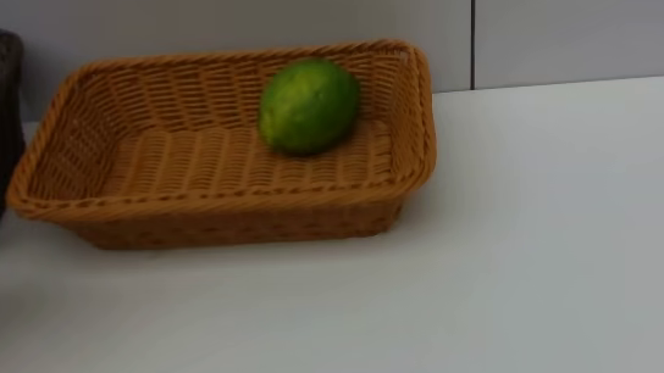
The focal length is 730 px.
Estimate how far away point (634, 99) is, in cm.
66.6
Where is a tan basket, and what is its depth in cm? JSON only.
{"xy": [148, 155], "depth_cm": 64.3}
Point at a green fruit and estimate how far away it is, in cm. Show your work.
Pixel: (310, 100)
Endpoints: (260, 106), (358, 106)
Apparent span = 358 − 260 = 98 px
Real span ≈ 7.9 cm
Depth = focal length × real span / apparent span = 730 × 7.9 / 98 = 58.8 cm
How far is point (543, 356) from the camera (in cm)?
46.0
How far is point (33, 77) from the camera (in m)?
0.691
